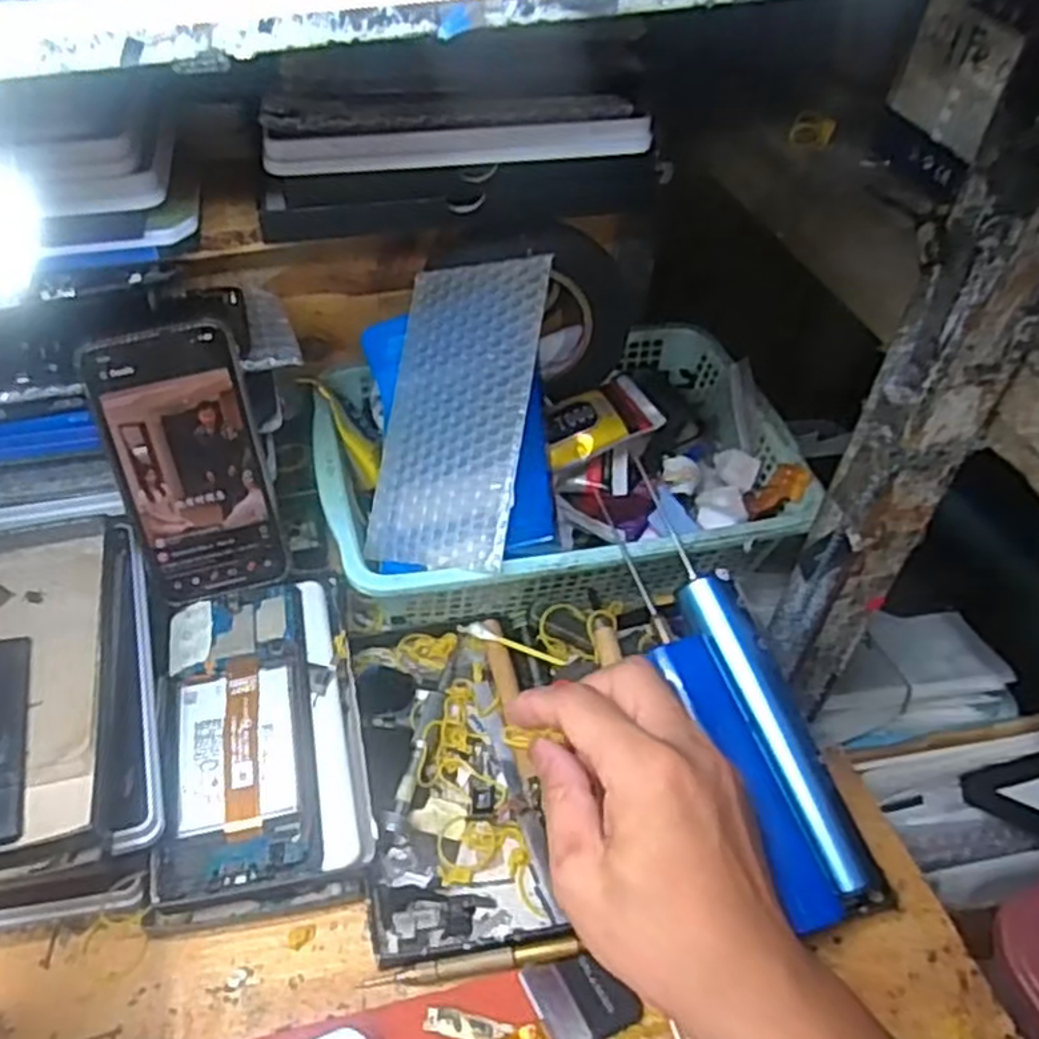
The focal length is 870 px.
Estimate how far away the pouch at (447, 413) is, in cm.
47.5
